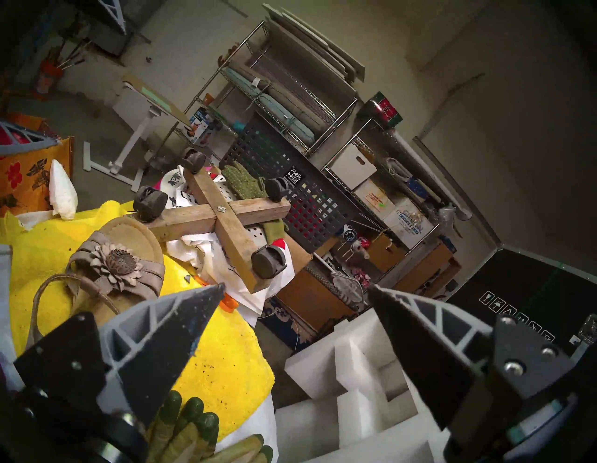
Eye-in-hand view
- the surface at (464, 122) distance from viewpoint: 215 cm
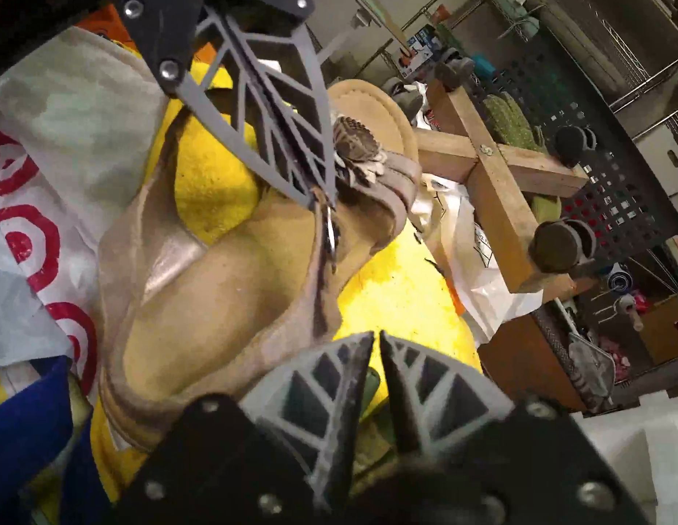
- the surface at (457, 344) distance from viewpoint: 30 cm
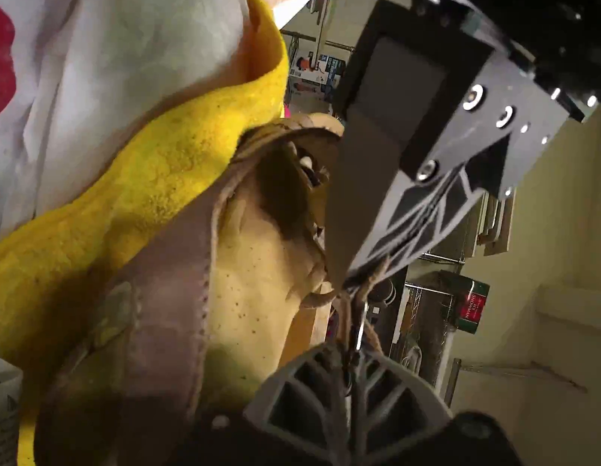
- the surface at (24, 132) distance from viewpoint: 9 cm
